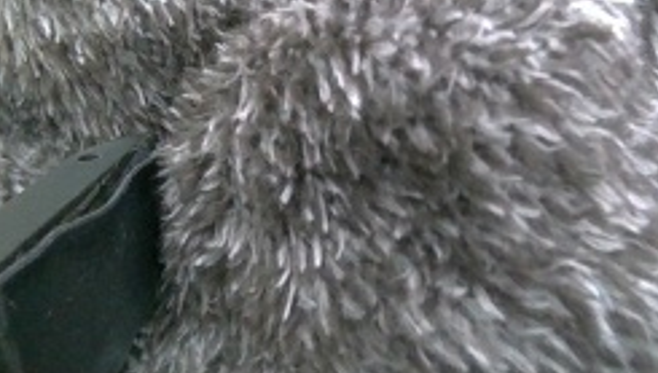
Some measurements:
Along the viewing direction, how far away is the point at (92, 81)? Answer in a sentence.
The camera is 9.9 cm from the point at (92, 81).
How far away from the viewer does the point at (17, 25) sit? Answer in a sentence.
The point at (17, 25) sits about 10.0 cm away.
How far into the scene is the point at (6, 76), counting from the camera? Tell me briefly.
Roughly 10.1 cm from the viewpoint.
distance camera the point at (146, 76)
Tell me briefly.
Roughly 9.7 cm from the viewpoint.
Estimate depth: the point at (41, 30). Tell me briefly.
9.9 cm or so.
